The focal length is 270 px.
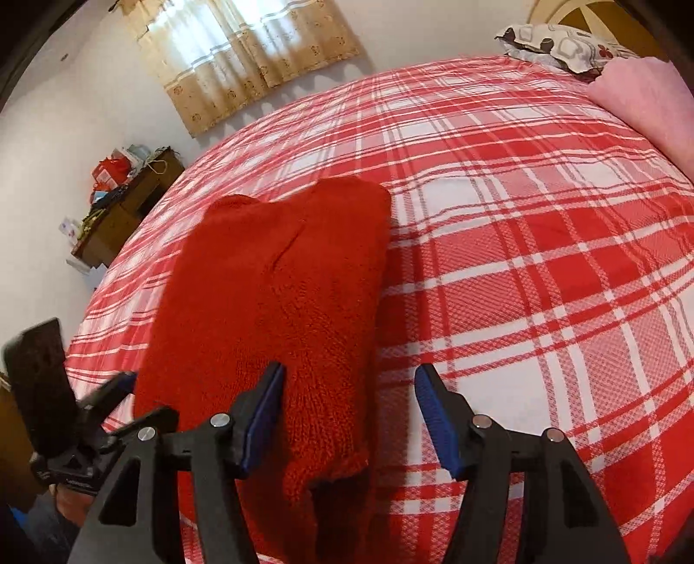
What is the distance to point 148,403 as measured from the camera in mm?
133

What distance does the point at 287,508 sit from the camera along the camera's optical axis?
7.7cm

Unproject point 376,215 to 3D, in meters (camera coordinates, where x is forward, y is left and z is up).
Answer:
(0.159, -0.016, 0.051)

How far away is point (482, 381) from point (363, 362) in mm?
60

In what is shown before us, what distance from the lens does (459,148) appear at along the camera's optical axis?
233mm

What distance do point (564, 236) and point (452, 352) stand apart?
11.6 cm

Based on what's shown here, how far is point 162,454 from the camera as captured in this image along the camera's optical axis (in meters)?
0.057

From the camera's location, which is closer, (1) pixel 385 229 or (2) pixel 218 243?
(1) pixel 385 229

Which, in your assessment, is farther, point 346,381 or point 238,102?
point 238,102

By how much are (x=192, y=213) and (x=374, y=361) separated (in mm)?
498

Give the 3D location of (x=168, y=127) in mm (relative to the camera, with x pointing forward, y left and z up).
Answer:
(1604, 1645, 1547)

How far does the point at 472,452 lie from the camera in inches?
2.47

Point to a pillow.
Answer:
(560, 44)

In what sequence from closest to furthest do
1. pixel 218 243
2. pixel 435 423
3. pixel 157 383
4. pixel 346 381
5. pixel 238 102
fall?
pixel 435 423
pixel 346 381
pixel 157 383
pixel 218 243
pixel 238 102

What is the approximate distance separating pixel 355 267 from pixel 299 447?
0.089m

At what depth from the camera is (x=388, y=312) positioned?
15.9 cm

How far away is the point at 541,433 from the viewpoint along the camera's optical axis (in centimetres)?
8.4

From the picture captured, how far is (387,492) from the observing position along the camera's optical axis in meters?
0.098
